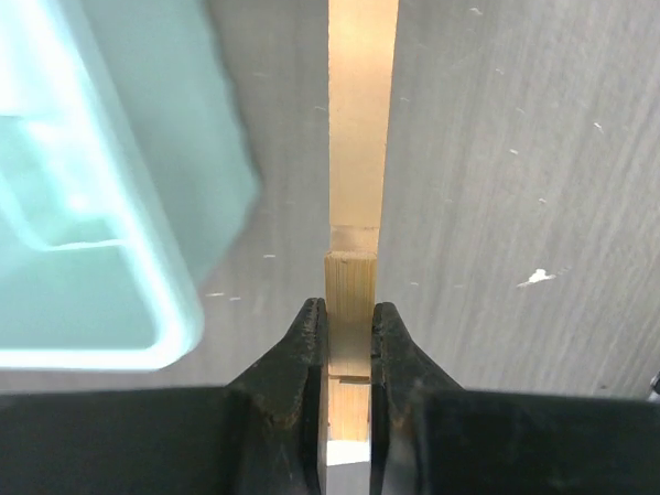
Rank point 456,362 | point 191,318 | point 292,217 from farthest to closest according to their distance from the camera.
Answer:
point 456,362 > point 292,217 > point 191,318

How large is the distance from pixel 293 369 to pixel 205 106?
0.20m

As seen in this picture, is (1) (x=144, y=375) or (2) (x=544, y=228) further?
(1) (x=144, y=375)

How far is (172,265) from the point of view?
193 millimetres

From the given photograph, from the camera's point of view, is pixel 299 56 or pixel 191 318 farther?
pixel 299 56

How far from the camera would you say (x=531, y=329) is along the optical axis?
0.33 meters

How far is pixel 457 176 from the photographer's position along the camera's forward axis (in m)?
0.29

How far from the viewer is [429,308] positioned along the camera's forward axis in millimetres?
342

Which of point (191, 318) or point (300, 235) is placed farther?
point (300, 235)

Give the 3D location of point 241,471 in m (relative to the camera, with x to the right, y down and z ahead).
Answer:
(-0.007, 0.018, 0.039)

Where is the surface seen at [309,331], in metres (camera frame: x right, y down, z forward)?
(-0.005, 0.020, 0.113)

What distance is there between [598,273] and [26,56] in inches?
14.40

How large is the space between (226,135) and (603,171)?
0.712 ft

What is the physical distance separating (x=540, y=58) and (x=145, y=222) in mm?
211

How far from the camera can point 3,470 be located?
0.03 m

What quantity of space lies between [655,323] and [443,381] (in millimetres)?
293

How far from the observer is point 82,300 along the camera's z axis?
0.911ft

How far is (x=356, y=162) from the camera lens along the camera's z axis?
108 mm

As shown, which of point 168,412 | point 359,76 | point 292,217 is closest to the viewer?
point 168,412

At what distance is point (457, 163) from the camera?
0.28 meters

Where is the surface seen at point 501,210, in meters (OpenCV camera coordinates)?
(0.107, -0.023, 0.291)

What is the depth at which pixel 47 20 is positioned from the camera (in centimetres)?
14.6

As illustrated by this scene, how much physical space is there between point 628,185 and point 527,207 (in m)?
0.06
